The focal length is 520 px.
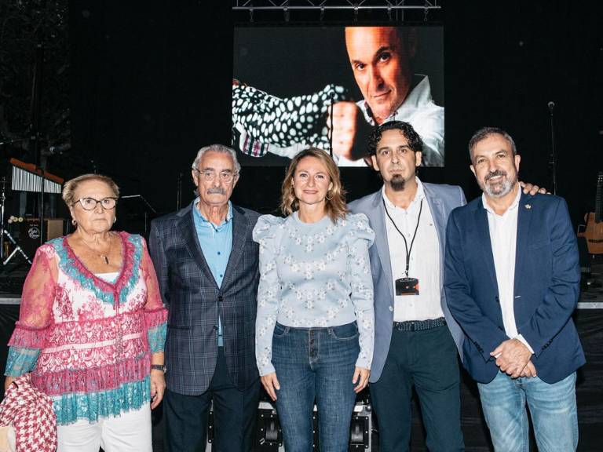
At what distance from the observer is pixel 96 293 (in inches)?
78.7

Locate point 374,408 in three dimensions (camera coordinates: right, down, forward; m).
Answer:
(0.34, 0.83, 2.39)

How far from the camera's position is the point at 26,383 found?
187cm

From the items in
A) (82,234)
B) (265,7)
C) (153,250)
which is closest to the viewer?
(82,234)

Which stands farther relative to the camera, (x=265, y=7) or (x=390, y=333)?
(x=265, y=7)

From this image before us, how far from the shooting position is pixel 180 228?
2.45 metres

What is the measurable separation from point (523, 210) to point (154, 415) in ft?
7.84

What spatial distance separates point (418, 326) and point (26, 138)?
1203 cm

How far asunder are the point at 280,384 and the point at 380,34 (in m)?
6.75

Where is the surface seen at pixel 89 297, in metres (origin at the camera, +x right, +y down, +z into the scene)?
(-0.81, 0.27, 1.99)

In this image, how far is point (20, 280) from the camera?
5734mm

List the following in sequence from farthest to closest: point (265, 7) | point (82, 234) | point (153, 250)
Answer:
1. point (265, 7)
2. point (153, 250)
3. point (82, 234)

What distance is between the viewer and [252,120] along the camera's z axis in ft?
26.8

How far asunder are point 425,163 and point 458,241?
232 inches

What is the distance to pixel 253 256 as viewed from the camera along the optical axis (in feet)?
8.13

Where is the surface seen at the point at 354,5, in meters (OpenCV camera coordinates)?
(0.80, -3.30, 7.85)

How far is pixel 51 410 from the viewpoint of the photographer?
1.85 m

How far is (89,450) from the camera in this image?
2018 millimetres

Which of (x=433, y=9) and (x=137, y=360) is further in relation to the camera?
(x=433, y=9)

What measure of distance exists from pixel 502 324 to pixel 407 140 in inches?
36.3

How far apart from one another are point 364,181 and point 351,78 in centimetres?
162

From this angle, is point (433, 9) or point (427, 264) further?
point (433, 9)

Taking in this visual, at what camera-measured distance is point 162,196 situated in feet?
28.1
